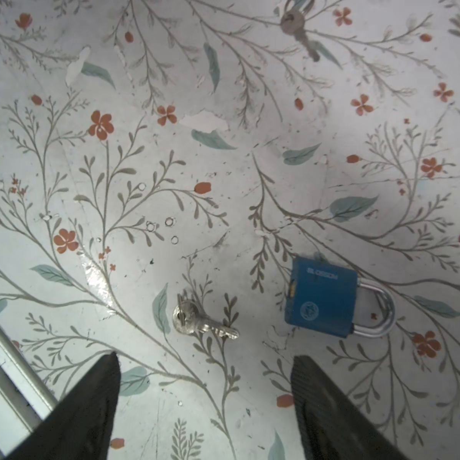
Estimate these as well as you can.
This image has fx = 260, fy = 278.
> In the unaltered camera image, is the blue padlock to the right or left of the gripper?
Right
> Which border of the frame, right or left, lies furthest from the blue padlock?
Left
